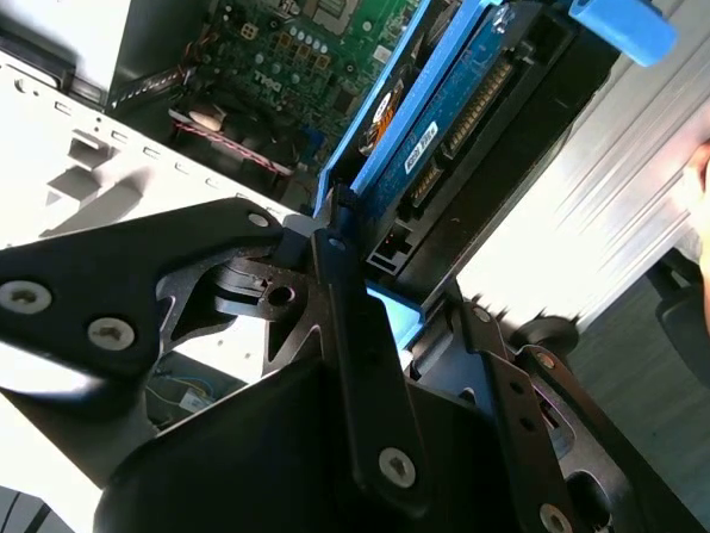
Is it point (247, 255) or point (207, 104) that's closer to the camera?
point (247, 255)
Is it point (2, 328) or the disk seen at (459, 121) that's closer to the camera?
point (2, 328)
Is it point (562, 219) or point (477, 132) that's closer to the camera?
point (477, 132)
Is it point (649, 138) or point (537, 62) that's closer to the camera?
point (537, 62)
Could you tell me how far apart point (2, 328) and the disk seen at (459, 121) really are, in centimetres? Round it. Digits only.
10
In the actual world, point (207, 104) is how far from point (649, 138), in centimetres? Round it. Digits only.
41
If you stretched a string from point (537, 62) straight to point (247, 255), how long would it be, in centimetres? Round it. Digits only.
8
